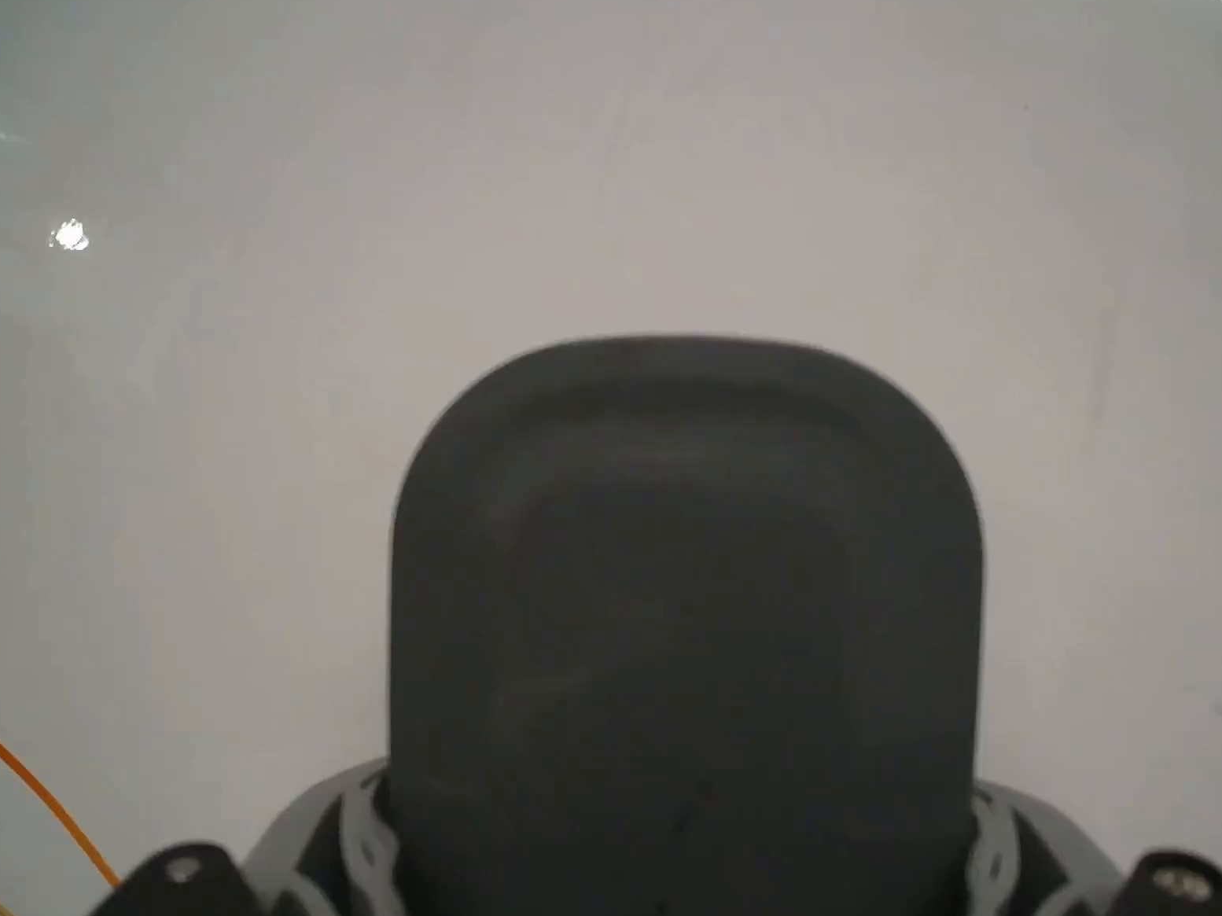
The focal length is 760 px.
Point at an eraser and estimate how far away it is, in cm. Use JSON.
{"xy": [685, 634], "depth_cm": 9.4}
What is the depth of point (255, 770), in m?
0.214
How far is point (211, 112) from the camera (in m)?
0.206
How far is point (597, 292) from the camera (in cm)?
19.8
